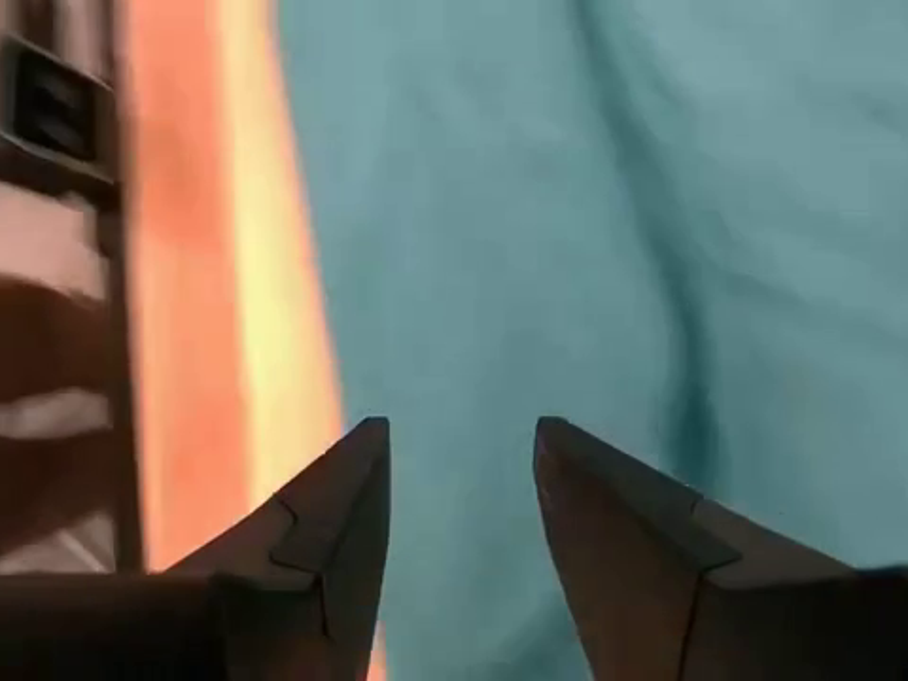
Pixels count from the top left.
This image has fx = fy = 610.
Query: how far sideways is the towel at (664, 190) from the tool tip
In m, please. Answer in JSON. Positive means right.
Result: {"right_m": 0.057}
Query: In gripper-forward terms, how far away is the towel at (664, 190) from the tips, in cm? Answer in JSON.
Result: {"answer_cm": 7.1}
